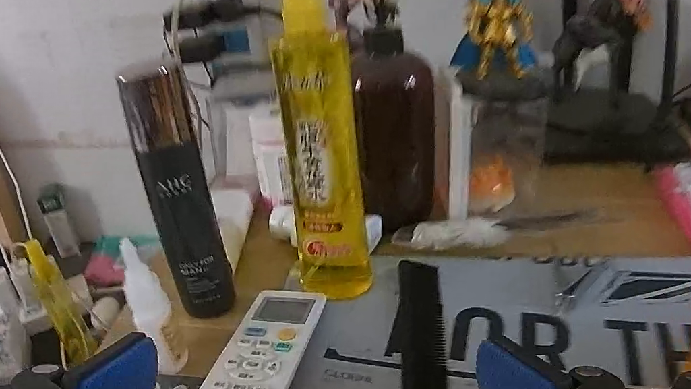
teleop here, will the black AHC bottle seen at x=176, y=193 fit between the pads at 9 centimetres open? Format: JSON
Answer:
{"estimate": true}
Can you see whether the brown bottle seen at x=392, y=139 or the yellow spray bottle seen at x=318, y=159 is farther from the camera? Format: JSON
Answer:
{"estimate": "brown bottle"}
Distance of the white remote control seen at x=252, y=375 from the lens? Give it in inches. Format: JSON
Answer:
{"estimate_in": 9.9}
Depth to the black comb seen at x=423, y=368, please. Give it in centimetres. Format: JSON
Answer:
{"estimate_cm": 26.1}
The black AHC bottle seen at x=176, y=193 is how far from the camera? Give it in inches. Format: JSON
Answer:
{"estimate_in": 10.6}
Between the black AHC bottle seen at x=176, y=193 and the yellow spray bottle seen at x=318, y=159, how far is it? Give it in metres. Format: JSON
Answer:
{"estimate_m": 0.080}
